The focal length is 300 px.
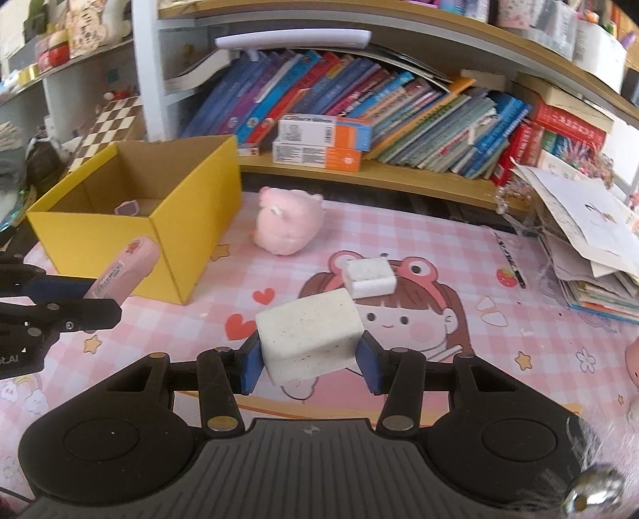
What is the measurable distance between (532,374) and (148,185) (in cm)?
62.3

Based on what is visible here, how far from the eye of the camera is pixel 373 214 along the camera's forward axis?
1.483 ft

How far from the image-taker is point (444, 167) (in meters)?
0.487

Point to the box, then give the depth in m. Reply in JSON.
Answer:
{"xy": [100, 223], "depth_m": 0.239}

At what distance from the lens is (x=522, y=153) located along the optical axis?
16.49 inches

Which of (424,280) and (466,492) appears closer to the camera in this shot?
(466,492)

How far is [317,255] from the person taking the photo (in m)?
0.377

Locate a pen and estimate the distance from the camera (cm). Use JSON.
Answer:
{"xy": [509, 260], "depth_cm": 38.3}

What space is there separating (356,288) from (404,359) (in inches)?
8.79

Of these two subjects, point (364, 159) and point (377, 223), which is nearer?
point (377, 223)

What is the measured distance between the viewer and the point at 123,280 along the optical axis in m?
0.155

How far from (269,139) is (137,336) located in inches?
15.53

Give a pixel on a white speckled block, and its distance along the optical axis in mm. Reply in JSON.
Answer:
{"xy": [309, 335], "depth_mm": 128}

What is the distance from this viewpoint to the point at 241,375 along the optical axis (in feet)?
0.306

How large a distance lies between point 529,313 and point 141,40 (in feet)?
2.305

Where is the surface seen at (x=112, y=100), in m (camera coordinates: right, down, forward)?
(-0.427, -0.358, 0.464)

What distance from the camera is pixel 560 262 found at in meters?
0.307

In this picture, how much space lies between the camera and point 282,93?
0.447 m

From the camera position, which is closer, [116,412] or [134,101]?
[116,412]

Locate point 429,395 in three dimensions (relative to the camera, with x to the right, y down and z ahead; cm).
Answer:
(11.1, 12.0, 24.3)
